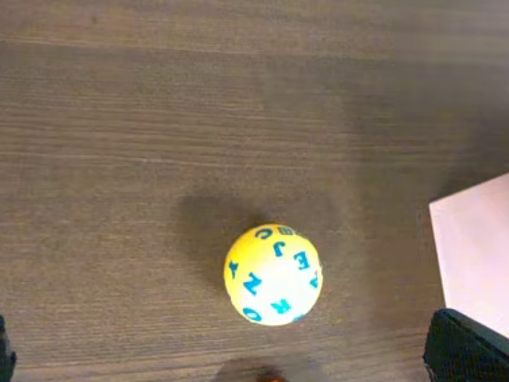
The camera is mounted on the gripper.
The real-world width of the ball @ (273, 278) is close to 0.062 meters.
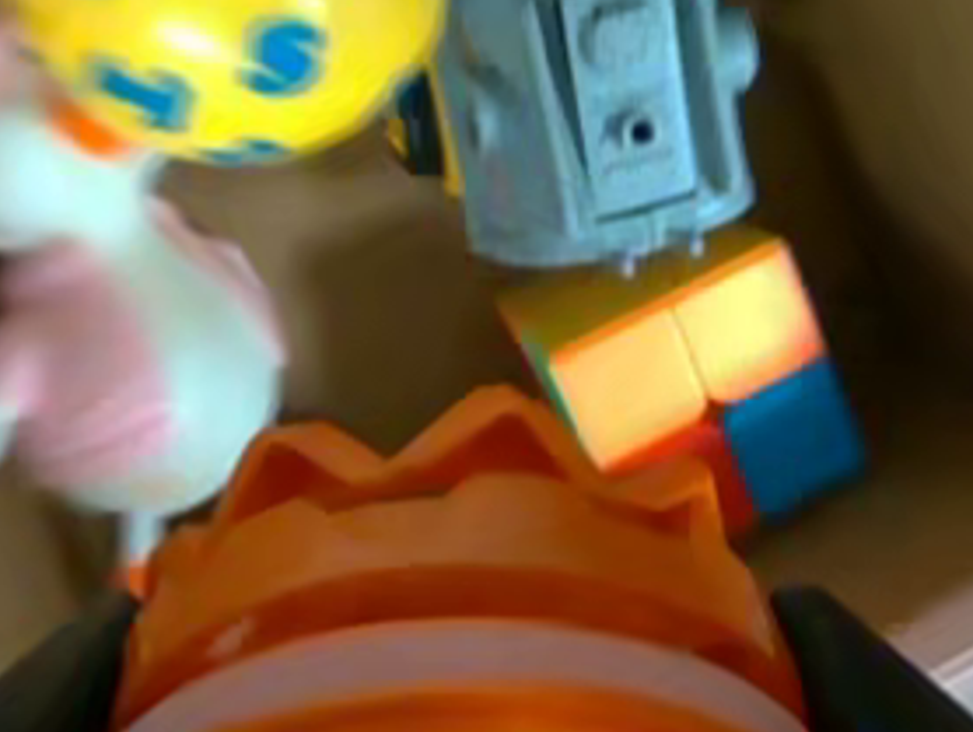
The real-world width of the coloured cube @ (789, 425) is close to 0.024 meters.
